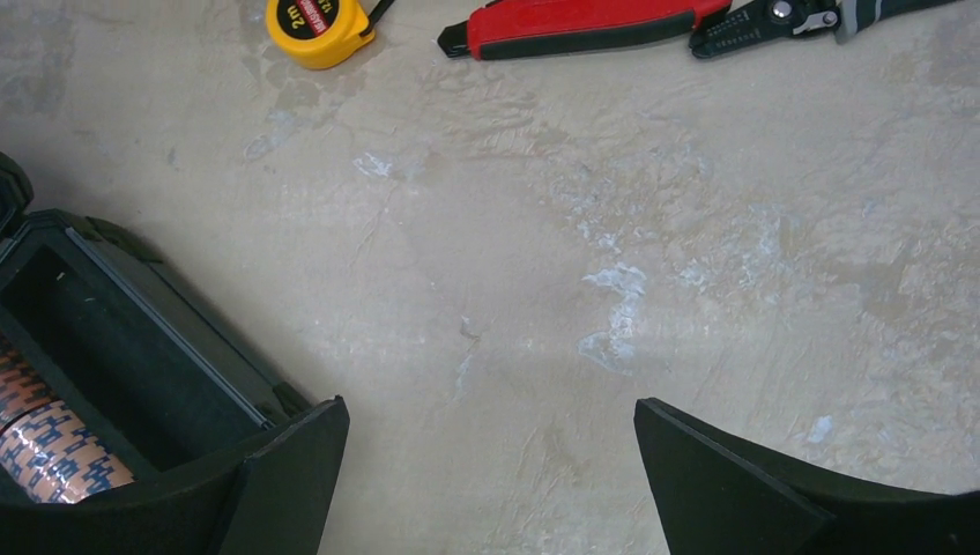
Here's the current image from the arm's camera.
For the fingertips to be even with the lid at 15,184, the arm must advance 16 centimeters.
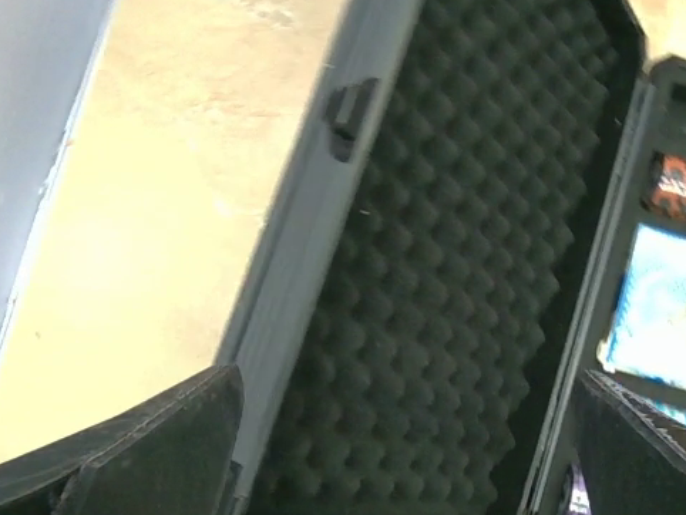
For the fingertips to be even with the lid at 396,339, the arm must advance 9 centimeters.
